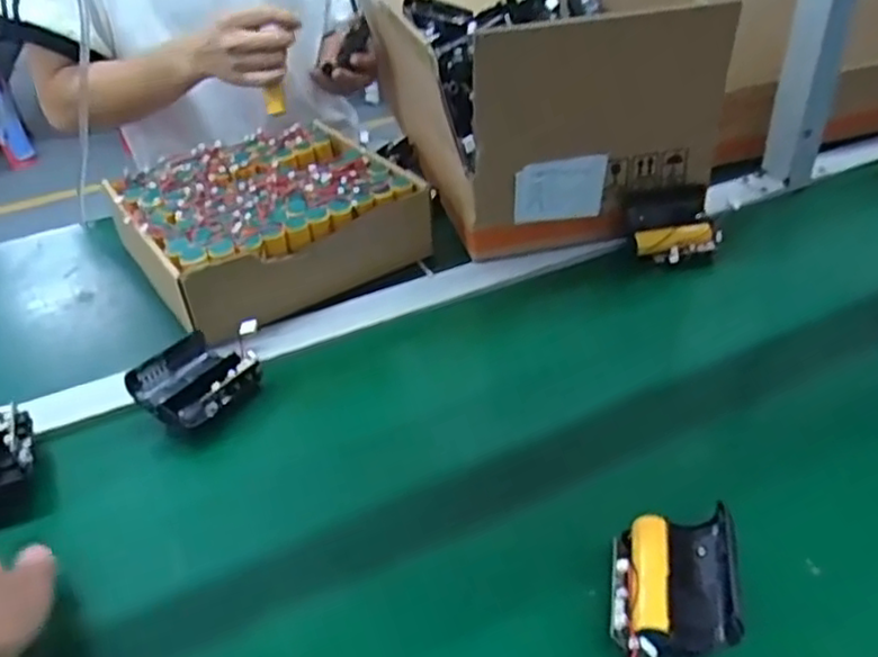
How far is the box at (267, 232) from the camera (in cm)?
69.4
